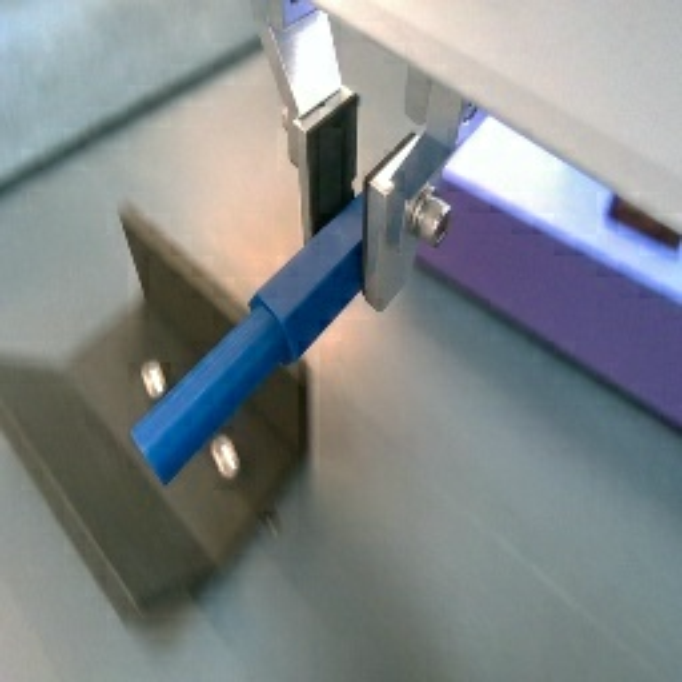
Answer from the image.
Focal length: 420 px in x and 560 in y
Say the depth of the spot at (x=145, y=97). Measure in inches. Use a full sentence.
The spot at (x=145, y=97) appears at a camera distance of 13.6 in.
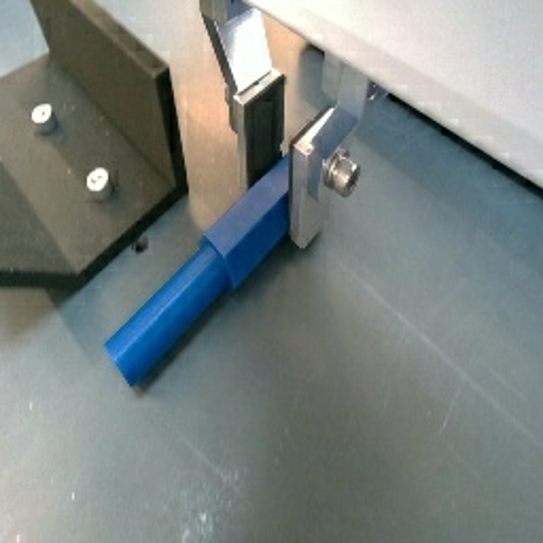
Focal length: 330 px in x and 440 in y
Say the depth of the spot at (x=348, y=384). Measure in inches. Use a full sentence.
The spot at (x=348, y=384) appears at a camera distance of 4.8 in.
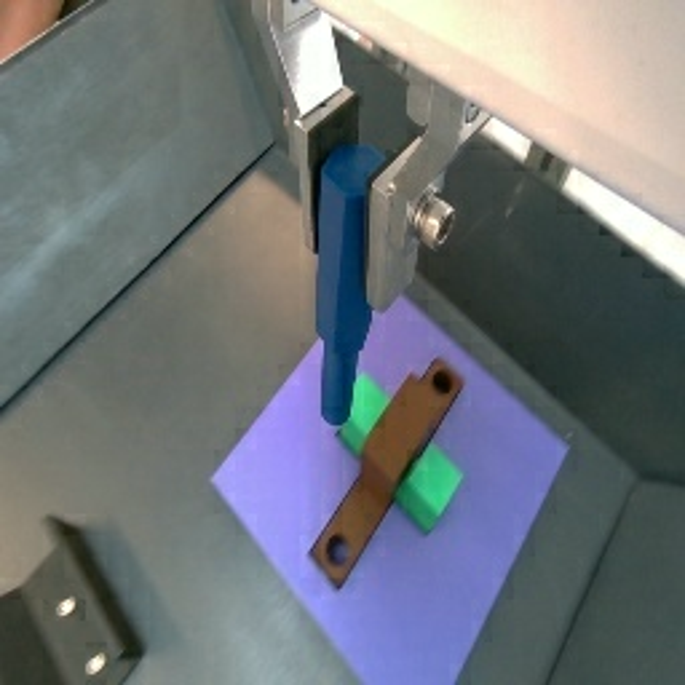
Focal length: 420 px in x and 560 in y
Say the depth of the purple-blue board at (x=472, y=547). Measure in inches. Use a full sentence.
The purple-blue board at (x=472, y=547) appears at a camera distance of 13.7 in.
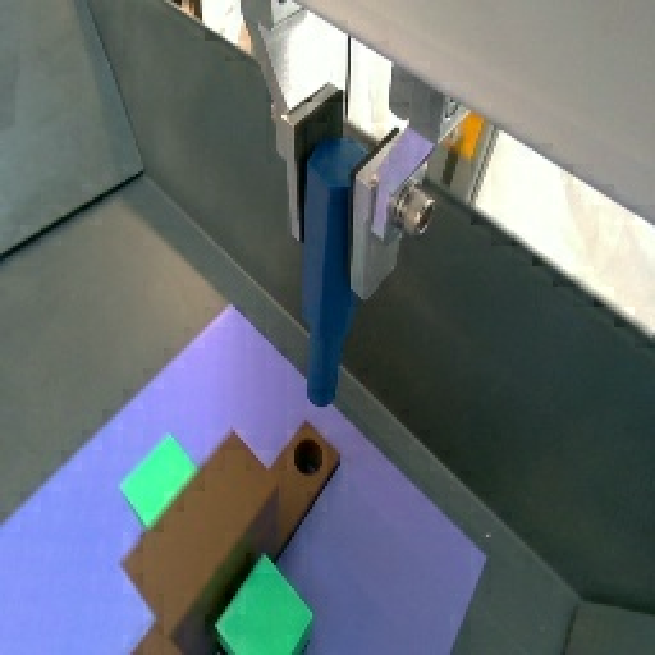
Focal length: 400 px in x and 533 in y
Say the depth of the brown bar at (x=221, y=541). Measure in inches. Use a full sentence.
The brown bar at (x=221, y=541) appears at a camera distance of 6.4 in.
